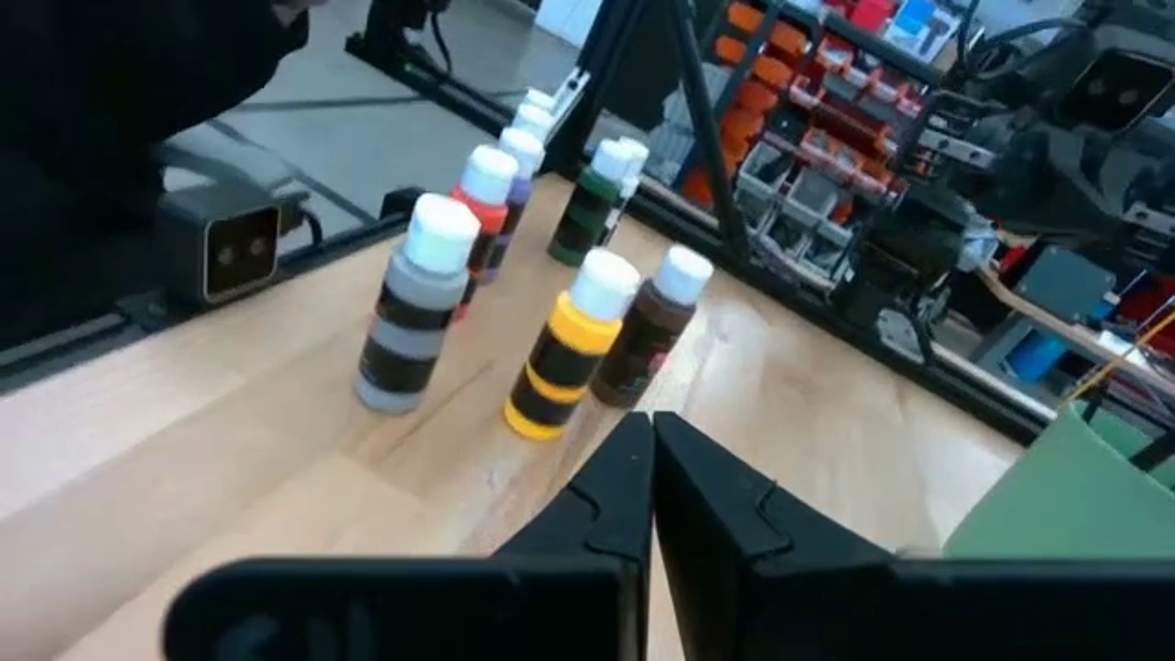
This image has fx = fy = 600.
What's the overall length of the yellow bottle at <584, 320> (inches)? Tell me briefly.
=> 4.1 inches end to end.
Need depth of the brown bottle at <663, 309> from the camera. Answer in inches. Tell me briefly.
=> Around 12.5 inches.
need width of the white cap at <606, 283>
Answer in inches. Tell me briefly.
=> Around 1.0 inches, I'd say.
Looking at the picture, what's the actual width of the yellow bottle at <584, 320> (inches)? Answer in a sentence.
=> It measures about 1.2 inches.
